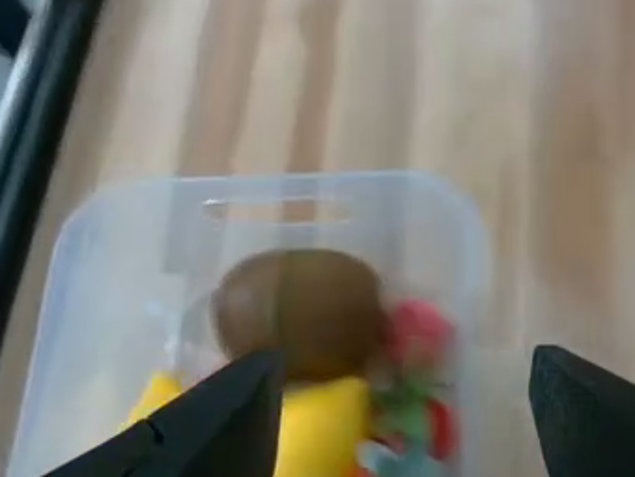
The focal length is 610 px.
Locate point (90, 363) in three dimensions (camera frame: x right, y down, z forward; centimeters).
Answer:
(-10.0, 5.6, 27.3)

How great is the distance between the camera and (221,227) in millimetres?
291

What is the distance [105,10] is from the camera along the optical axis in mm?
364

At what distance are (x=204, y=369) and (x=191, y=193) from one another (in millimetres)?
88

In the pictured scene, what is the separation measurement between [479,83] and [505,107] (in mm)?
19

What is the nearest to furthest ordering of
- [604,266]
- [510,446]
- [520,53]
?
1. [510,446]
2. [604,266]
3. [520,53]

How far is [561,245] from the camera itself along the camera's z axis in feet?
0.839

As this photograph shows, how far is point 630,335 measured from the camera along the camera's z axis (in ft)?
0.770

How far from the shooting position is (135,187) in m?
0.308

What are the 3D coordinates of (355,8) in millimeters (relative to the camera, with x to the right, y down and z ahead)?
(21, -124, 333)

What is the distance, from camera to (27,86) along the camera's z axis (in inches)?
13.29

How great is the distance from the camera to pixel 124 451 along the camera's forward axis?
0.213 feet

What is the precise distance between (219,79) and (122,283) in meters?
0.119

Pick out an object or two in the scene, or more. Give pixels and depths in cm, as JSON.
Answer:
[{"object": "brown kiwi", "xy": [305, 303], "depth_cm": 21.2}]

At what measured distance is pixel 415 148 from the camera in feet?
0.950

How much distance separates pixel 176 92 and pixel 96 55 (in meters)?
0.059

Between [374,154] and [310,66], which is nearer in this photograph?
[374,154]

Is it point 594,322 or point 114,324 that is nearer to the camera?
point 594,322
